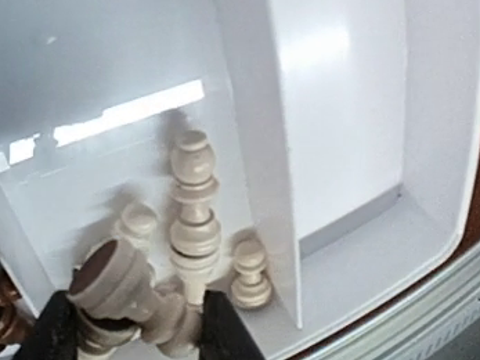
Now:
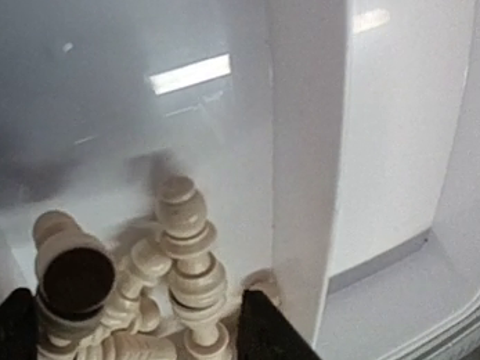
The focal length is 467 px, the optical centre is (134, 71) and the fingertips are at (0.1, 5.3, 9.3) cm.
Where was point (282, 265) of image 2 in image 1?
[261, 223]
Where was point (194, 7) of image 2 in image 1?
out of view
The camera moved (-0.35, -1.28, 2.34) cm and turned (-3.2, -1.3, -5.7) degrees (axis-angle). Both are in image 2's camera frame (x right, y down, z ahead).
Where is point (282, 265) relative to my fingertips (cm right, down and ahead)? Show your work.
Match in image 1: (261, 223)
Lens distortion: too large to triangulate
Estimated depth ≈ 13.5 cm
Right of the camera ≈ 4.7 cm
Down from the camera ≈ 6.2 cm
Offset = (right, down, depth) - fingertips = (4.7, 6.2, 13.5) - (0.1, 5.3, 9.3) = (4.6, 0.9, 4.2) cm
Between the fingers? no
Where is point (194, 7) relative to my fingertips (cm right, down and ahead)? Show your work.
Match in image 1: out of view, so can't triangulate
Estimated depth ≈ 10.2 cm
Right of the camera = (x - centre x) * depth / focal length = (194 - 134) * 10.2 / 467 = 1.3 cm
Down from the camera = (y - centre y) * depth / focal length = (7 - 71) * 10.2 / 467 = -1.4 cm
Offset = (right, down, depth) - fingertips = (1.3, -1.4, 10.2) - (0.1, 5.3, 9.3) = (1.2, -6.7, 0.9) cm
Between the fingers? no
